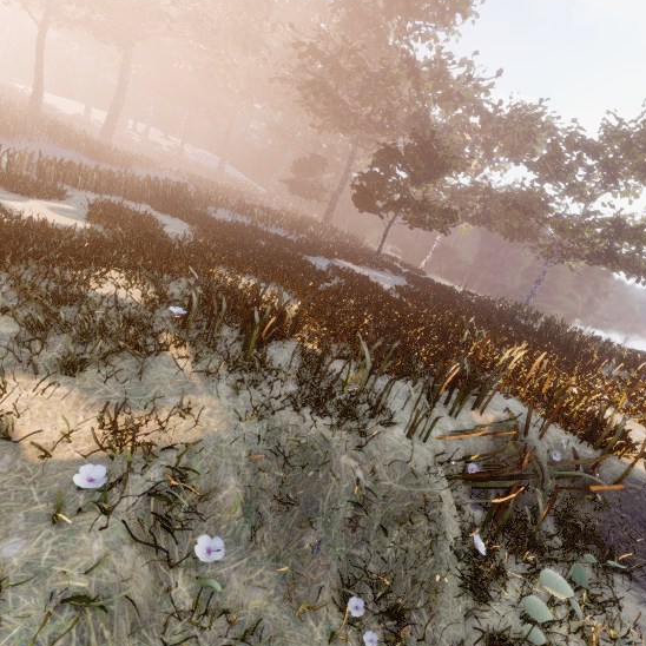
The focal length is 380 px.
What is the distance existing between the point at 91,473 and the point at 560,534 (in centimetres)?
775

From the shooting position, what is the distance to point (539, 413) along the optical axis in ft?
30.9

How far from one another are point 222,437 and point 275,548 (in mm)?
1464

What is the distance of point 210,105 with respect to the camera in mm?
63395

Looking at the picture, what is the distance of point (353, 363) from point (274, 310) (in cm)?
222

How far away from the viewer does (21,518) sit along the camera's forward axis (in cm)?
285

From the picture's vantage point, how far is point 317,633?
159 inches

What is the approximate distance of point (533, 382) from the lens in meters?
11.5

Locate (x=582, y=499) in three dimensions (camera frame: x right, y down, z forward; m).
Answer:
(4.71, 3.19, 7.36)

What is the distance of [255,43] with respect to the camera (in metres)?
40.2

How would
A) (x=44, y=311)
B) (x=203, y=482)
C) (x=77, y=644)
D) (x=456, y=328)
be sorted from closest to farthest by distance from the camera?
1. (x=77, y=644)
2. (x=203, y=482)
3. (x=44, y=311)
4. (x=456, y=328)

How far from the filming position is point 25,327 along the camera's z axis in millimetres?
4764

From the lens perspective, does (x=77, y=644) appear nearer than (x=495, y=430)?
Yes

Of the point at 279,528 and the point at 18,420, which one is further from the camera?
the point at 279,528

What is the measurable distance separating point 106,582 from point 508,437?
771cm

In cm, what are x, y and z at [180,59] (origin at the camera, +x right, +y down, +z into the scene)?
(-2174, -4020, 5429)

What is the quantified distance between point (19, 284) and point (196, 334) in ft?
9.87

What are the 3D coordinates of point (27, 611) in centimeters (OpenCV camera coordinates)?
(-187, 181, 237)

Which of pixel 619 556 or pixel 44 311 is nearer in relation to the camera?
pixel 44 311

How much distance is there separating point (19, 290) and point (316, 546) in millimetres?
6011

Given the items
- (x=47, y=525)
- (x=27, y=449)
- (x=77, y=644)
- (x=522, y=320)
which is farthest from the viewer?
(x=522, y=320)

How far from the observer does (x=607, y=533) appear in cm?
754

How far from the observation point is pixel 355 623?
4132 millimetres
